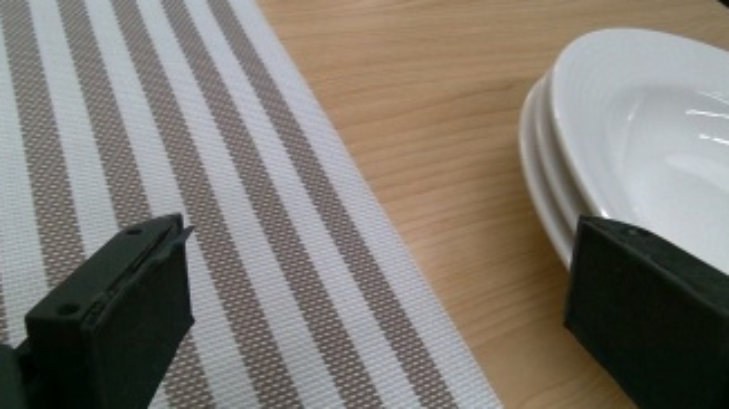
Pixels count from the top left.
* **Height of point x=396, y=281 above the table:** 0.000 metres
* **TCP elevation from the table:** 0.052 metres
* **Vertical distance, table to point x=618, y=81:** 0.047 metres
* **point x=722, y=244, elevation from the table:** 0.016 metres
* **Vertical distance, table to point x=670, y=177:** 0.019 metres
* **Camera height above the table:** 0.139 metres
